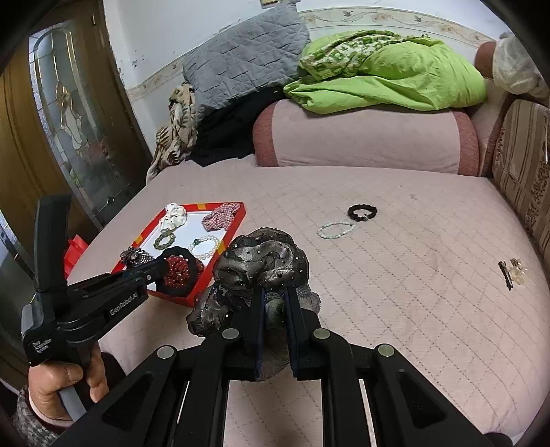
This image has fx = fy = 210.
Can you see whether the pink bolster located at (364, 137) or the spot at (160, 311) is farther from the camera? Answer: the pink bolster located at (364, 137)
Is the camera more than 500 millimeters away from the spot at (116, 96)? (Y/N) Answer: Y
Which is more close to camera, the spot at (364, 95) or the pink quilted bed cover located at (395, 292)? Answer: the pink quilted bed cover located at (395, 292)
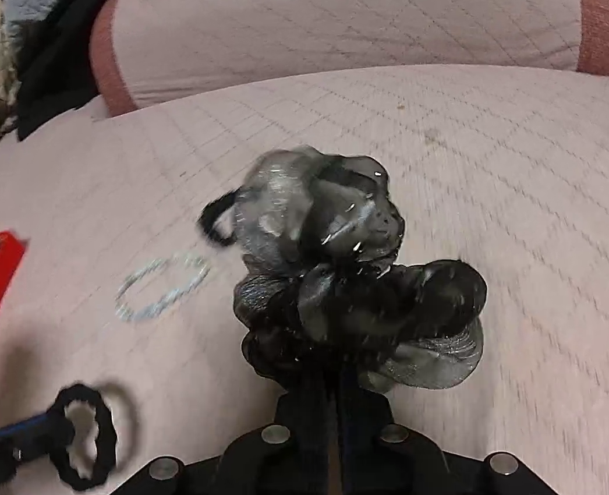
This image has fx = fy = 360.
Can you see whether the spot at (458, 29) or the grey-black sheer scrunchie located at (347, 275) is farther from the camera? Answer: the spot at (458, 29)
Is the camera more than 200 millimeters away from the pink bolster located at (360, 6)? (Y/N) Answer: Y
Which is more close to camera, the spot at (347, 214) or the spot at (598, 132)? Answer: the spot at (347, 214)
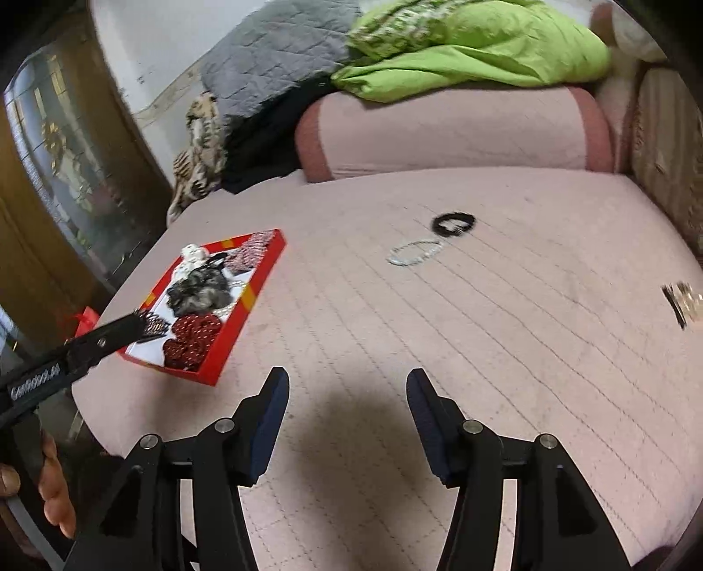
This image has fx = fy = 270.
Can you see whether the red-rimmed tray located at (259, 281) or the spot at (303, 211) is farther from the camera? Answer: the spot at (303, 211)
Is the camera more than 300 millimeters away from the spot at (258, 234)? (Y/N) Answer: Y
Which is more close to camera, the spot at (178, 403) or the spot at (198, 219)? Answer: the spot at (178, 403)
